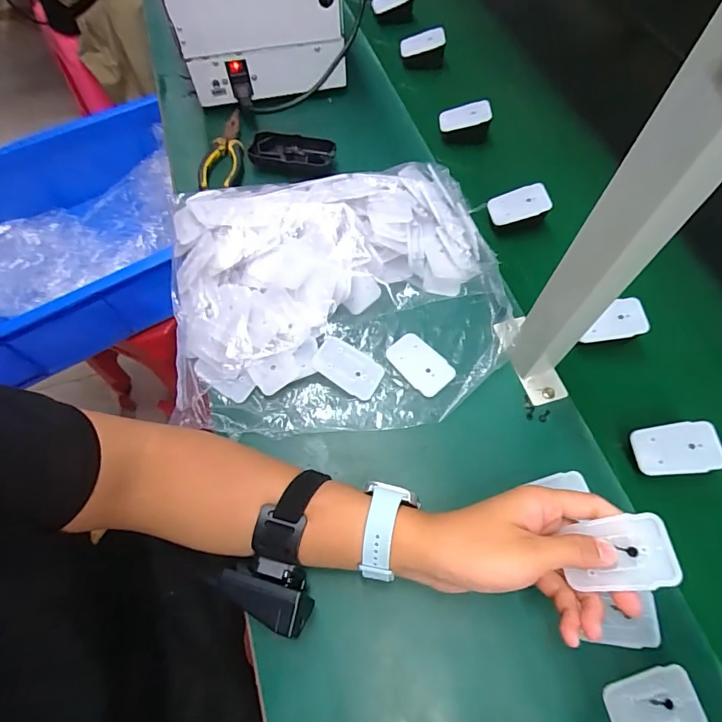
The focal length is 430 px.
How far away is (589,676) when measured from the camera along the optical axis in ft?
1.066

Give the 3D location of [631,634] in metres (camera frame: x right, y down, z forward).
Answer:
(0.214, 0.217, 0.336)

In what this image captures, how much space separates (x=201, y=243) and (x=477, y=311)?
31.2 centimetres

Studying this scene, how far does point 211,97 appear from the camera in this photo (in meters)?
0.634

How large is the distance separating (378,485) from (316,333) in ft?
0.595

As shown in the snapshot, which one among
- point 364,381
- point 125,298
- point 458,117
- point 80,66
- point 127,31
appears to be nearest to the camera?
point 364,381

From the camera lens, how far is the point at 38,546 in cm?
28.1

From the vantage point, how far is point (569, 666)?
1.077ft

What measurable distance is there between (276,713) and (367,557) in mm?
149

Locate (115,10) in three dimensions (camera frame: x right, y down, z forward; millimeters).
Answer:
(-635, -908, 1147)

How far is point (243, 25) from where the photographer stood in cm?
58.1

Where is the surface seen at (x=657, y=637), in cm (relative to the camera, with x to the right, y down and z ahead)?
(23.5, 21.8, 33.4)

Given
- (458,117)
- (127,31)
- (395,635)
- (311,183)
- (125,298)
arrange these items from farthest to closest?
(127,31), (125,298), (458,117), (311,183), (395,635)

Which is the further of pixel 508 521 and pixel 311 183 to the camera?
pixel 311 183

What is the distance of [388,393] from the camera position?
44.1 cm

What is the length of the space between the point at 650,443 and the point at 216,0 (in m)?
0.716

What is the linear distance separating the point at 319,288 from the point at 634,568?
1.130 ft

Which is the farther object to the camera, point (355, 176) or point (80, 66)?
point (80, 66)

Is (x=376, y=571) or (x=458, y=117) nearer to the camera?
(x=376, y=571)

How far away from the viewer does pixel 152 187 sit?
813 mm

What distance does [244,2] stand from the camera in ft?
1.810

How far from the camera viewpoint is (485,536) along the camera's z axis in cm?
28.7

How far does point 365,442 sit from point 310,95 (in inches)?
20.16
